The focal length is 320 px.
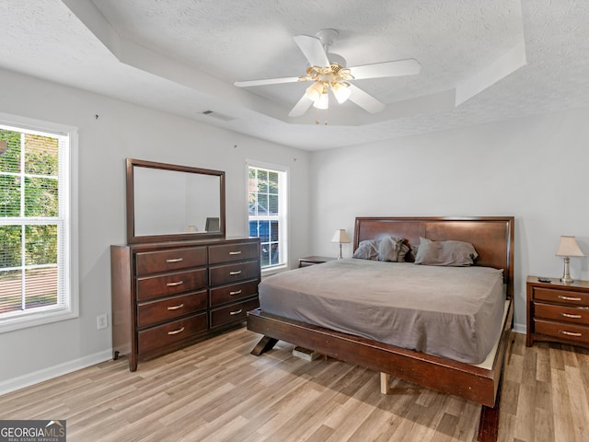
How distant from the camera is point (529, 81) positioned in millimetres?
2717

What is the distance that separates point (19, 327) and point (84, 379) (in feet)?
2.12

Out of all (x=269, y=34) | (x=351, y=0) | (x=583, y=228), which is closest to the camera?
(x=351, y=0)

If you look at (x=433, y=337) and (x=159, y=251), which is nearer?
(x=433, y=337)

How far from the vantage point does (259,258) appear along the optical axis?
13.0ft

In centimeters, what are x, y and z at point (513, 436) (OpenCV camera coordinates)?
(130, 127, 188)

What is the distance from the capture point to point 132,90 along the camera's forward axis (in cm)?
289

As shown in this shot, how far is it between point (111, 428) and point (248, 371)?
105cm

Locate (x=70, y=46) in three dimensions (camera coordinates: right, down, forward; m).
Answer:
(-1.51, -1.17, 2.14)

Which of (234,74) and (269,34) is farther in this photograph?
(234,74)

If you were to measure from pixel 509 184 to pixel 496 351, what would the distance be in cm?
240

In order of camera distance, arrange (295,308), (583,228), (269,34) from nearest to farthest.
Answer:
1. (269,34)
2. (295,308)
3. (583,228)

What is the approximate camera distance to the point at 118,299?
294 cm

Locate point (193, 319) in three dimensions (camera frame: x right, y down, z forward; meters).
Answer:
(-1.01, 0.99, 3.20)

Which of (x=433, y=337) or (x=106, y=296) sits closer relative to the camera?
(x=433, y=337)

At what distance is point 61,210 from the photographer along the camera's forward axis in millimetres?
2768

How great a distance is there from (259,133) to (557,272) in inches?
152

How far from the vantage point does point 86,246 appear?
2.88m

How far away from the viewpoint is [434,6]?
2.02 meters

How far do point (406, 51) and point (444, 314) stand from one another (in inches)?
80.3

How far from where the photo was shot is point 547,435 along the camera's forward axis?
1.88m

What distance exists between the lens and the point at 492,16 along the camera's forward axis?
210cm

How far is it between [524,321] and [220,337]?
3.45 meters
